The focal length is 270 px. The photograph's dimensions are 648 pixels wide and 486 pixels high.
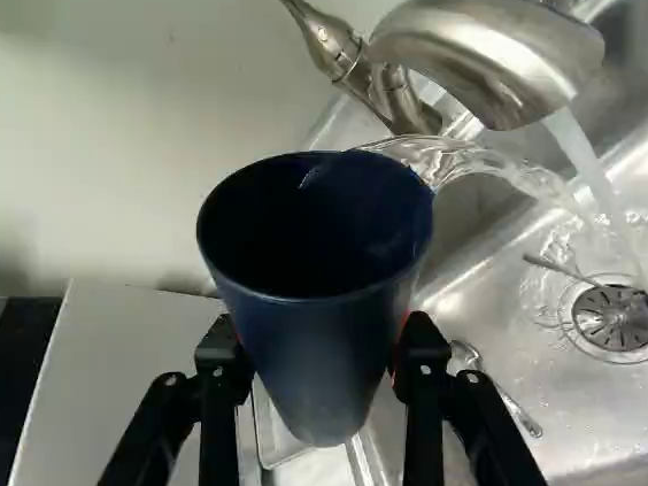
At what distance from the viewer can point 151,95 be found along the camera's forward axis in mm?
348

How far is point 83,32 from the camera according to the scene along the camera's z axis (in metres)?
0.288

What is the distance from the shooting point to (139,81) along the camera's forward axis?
0.334 meters

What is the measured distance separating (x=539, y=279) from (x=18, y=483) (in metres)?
0.693

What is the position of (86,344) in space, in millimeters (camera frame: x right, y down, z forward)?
(-339, 145, 377)

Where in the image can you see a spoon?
[518, 413]

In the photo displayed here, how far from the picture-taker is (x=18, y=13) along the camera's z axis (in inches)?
10.25

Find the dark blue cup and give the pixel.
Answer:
(316, 363)

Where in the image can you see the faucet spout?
(493,53)

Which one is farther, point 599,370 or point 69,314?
point 69,314

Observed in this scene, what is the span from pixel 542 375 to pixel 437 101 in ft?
1.334

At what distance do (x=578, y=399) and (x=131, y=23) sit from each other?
2.299 feet

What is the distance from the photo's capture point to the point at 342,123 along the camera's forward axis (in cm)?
42.0

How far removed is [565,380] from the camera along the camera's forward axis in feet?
1.190

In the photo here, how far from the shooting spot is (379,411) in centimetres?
34.7

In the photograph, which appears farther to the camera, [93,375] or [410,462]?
[93,375]

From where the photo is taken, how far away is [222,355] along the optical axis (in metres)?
0.117

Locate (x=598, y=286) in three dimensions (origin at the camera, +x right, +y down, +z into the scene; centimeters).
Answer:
(36.9, 5.9, 36.6)

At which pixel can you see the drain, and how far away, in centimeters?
(618,318), 34.4 centimeters

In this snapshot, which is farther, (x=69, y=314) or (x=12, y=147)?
(x=69, y=314)

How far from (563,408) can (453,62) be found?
45.8 cm
